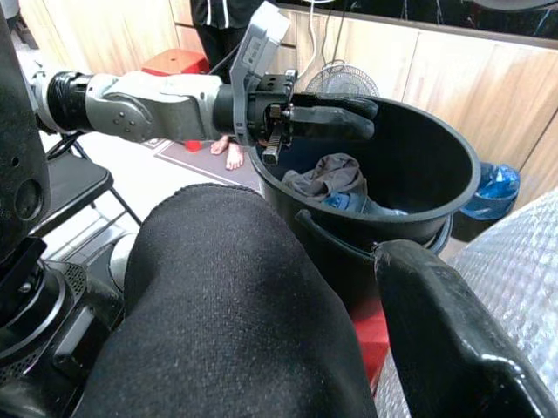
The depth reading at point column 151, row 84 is 0.307 m.
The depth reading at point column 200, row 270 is 0.119 m.
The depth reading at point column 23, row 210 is 0.234 m.
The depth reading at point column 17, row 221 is 0.232 m.
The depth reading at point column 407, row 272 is 0.079 m.
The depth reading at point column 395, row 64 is 1.198 m.
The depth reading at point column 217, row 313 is 0.102 m.
